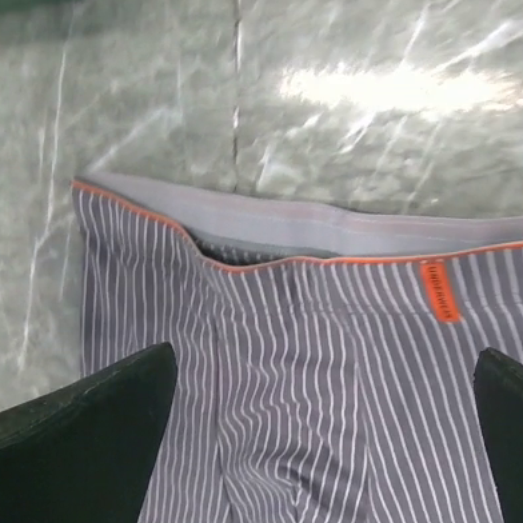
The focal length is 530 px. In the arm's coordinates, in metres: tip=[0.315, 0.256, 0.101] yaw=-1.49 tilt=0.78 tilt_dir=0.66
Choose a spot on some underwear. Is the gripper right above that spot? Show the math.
Underwear: pixel (322, 487)
Where the gripper would land: (424, 297)
Offset right in the image ≈ -0.054 m
Offset up in the image ≈ -0.112 m
Image right, in the arm's axes = (cos(yaw), sin(yaw)) = (cos(-1.49), sin(-1.49)) = (0.081, -0.997)
Image up, in the arm's axes = (-sin(yaw), cos(yaw)) = (0.997, 0.081)
Move = offset right * image right + offset up * image up = -0.054 * (0.081, -0.997) + (-0.112) * (0.997, 0.081) = (-0.116, 0.045) m
Goal = tip + move = (0.315, 0.256) + (-0.116, 0.045) = (0.199, 0.301) m
Length of the move = sqrt((-0.116)^2 + 0.045^2) = 0.124 m
Lined up (within 0.02 m)? 0.124 >= 0.02, so no
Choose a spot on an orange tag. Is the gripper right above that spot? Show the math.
Orange tag: pixel (434, 271)
Where the gripper would land: (424, 297)
Offset right in the image ≈ 0.006 m
Offset up in the image ≈ 0.013 m
Image right, in the arm's axes = (cos(yaw), sin(yaw)) = (cos(-1.49), sin(-1.49)) = (0.081, -0.997)
Image up, in the arm's axes = (-sin(yaw), cos(yaw)) = (0.997, 0.081)
Move = offset right * image right + offset up * image up = 0.006 * (0.081, -0.997) + 0.013 * (0.997, 0.081) = (0.013, -0.005) m
Goal = tip + move = (0.315, 0.256) + (0.013, -0.005) = (0.328, 0.251) m
Length of the move = sqrt(0.013^2 + (-0.005)^2) = 0.014 m
Lined up (within 0.02 m)? 0.014 < 0.02, so yes
